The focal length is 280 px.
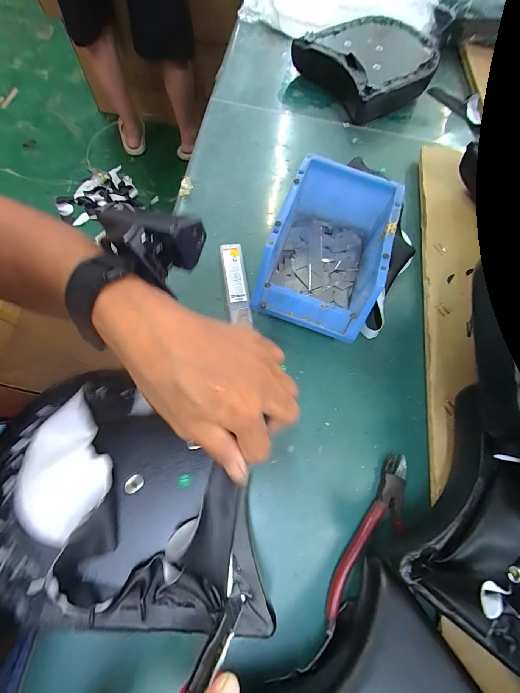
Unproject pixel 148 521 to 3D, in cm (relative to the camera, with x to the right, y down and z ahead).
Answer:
(-8.3, 13.1, 20.9)

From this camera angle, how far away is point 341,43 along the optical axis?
1.485 ft

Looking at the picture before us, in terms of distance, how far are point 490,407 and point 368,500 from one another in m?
0.134

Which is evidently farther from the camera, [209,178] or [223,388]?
[209,178]

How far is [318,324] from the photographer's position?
29.3 cm

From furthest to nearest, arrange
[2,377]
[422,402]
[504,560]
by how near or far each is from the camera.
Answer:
1. [2,377]
2. [422,402]
3. [504,560]

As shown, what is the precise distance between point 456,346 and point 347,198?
0.214m

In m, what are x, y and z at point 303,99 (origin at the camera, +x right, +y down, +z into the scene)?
(0.072, -0.406, 0.460)

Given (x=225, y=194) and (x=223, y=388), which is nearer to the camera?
(x=223, y=388)

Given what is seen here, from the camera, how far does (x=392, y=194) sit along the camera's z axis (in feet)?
1.029

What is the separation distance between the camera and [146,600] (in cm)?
18.9

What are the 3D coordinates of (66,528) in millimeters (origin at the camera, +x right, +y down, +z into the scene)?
(-135, 127, 196)

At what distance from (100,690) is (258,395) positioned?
0.263 metres

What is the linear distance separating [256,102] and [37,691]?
2.303ft

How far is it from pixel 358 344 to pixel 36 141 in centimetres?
173.3

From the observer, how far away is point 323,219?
37.1cm

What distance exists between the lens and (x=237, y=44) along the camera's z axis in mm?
506

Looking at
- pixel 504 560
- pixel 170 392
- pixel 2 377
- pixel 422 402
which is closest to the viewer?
pixel 170 392

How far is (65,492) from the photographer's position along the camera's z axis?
202 millimetres

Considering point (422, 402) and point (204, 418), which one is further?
point (422, 402)

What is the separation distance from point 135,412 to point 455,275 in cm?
39.1

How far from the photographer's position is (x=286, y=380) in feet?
0.669

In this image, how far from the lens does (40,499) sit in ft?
0.653
